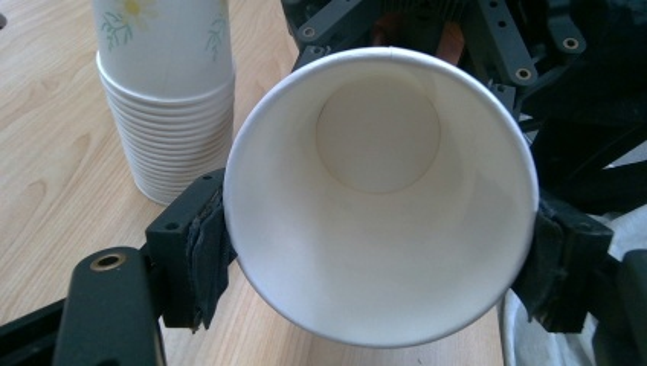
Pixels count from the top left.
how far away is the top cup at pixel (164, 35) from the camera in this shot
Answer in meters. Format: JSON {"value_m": 0.146}
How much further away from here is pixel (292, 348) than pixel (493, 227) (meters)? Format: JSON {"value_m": 0.117}
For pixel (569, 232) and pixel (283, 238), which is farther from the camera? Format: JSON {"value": "pixel (283, 238)"}
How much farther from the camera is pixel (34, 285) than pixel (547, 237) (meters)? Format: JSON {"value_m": 0.119}
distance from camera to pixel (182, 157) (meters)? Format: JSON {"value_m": 0.205}
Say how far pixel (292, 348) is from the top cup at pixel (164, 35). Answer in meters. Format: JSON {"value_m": 0.186}
